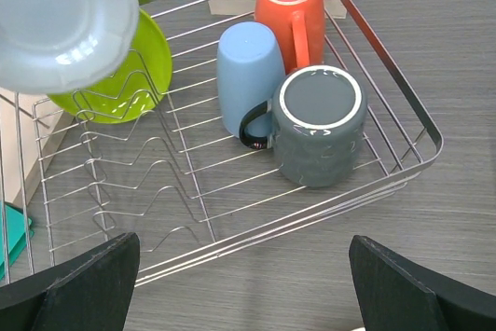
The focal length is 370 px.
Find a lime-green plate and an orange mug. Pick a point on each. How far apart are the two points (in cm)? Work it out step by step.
Lime-green plate: at (118, 99), depth ~ 44.3 cm
Orange mug: at (290, 5), depth ~ 34.4 cm
Difference in the image plane ~ 20.8 cm
Depth difference = 44.3 - 34.4 = 9.9 cm
Straight-line distance = sqrt(difference in the image plane**2 + depth difference**2) = sqrt(20.8**2 + 9.9**2) = 23.0 cm
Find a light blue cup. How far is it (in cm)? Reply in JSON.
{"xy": [251, 70], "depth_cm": 32.5}
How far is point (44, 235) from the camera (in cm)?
43.8
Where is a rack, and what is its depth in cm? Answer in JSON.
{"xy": [166, 175], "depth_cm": 44.4}
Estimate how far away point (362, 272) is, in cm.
13.3
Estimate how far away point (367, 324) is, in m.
0.13
